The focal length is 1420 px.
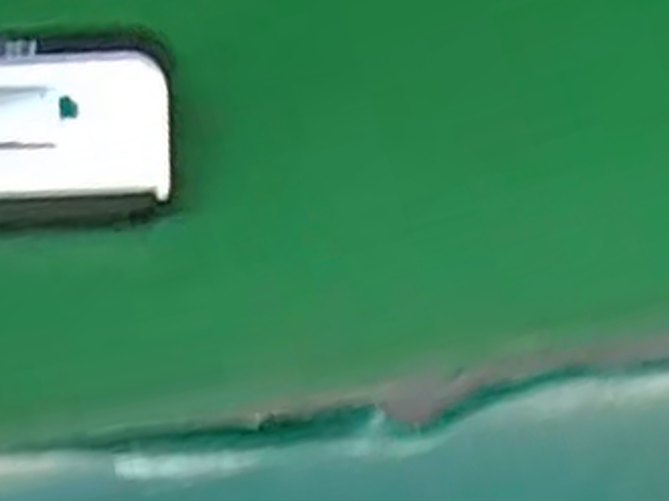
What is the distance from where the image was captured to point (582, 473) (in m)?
0.263

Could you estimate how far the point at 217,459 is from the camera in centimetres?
26.5

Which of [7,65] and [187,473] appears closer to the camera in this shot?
[187,473]

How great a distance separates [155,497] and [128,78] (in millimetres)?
85

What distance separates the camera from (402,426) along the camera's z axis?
0.868 feet

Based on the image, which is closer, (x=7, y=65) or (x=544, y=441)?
(x=544, y=441)

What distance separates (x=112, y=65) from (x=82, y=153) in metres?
0.019

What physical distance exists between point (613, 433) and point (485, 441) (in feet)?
0.078

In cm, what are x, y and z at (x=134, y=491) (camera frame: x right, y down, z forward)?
(-3.7, 4.4, 26.2)

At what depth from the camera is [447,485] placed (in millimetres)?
260

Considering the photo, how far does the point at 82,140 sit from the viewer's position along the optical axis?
291 mm

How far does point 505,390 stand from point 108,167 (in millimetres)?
92

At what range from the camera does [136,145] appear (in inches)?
11.36

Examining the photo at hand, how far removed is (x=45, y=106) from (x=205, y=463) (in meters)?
0.082

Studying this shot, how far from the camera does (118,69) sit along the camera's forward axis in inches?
11.32

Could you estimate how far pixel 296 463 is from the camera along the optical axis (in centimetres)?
26.2

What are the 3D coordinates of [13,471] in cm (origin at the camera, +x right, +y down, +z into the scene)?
(-6.0, 4.1, 26.5)

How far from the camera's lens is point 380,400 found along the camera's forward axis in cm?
26.7

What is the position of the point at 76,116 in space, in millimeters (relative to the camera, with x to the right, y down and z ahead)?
(-53, -28, 291)
